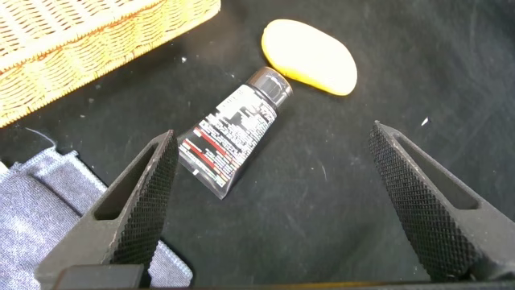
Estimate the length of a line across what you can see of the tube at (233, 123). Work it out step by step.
Real span ≈ 13.0 cm
Opposite edges: (195, 176), (273, 69)
Span in the image = √((273 - 195)² + (176 - 69)²) = 132 px
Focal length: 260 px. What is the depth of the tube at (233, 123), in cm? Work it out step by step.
Distance from the camera = focal length × real span / span in the image = 260 × 13.0 / 132 = 25.6 cm
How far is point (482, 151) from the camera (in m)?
0.356
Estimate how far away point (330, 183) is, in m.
0.286
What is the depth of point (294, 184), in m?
0.276
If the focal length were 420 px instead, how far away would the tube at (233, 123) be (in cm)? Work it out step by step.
Distance from the camera = focal length × real span / span in the image = 420 × 13.0 / 132 = 41.4 cm
